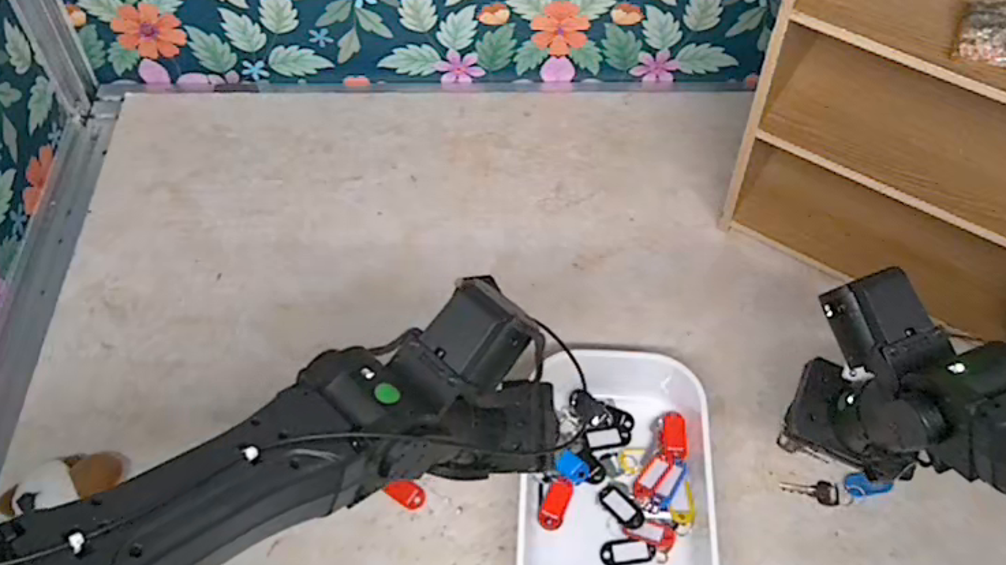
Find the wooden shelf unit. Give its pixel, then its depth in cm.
(1001, 41), 79.9 cm
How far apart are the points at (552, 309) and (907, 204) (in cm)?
35.9
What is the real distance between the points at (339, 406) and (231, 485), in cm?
8.6
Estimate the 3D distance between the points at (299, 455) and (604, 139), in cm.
72.0
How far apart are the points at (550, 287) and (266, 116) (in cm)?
42.1
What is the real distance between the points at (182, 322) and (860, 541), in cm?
68.3
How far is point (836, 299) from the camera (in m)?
0.720
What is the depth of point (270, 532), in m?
0.535
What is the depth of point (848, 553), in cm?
87.6
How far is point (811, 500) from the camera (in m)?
0.907
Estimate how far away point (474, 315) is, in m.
0.640
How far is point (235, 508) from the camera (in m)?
0.501
